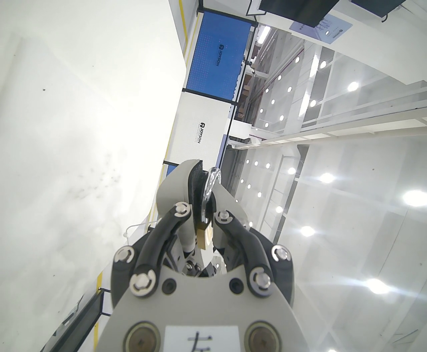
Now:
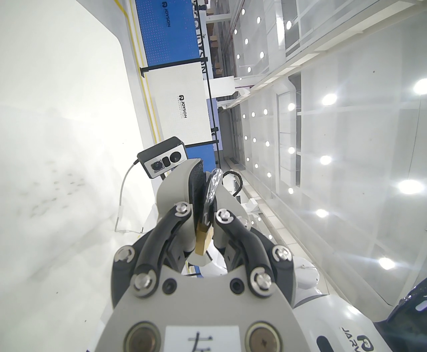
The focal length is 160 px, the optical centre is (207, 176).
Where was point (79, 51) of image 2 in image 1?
[162, 72]
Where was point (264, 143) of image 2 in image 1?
[256, 193]
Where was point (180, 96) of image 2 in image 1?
[202, 124]
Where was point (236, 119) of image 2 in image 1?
[240, 161]
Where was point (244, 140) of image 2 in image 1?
[239, 182]
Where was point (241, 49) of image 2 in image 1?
[266, 106]
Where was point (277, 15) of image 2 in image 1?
[306, 92]
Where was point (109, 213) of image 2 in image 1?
[119, 213]
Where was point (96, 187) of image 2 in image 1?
[123, 186]
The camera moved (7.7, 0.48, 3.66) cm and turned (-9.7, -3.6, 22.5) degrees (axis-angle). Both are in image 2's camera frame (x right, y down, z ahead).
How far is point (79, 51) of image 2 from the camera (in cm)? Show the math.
In image 1: (162, 72)
Lens distortion: too large to triangulate
Depth by eye: about 29.3 cm
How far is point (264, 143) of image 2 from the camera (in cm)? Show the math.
In image 1: (256, 193)
Lens distortion: small
Corrected for the turn = (256, 193) rotated by (9.7, 3.6, -22.5) degrees = (265, 144)
Disparity in x = 265 - 264 = 1 px, too small to triangulate
Depth by eye: about 629.8 cm
